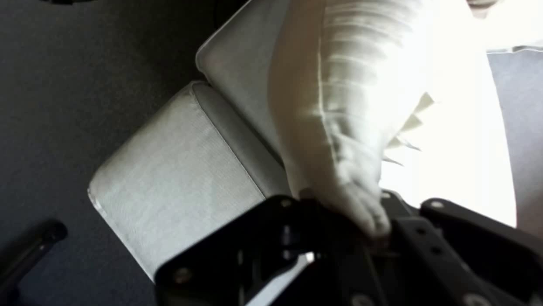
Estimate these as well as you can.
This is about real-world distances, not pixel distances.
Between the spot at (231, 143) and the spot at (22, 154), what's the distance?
1.053 meters

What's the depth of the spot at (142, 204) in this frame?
0.559 meters

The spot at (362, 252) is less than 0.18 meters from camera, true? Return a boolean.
true

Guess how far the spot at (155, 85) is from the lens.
1.026 meters

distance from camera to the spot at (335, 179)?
0.118 meters

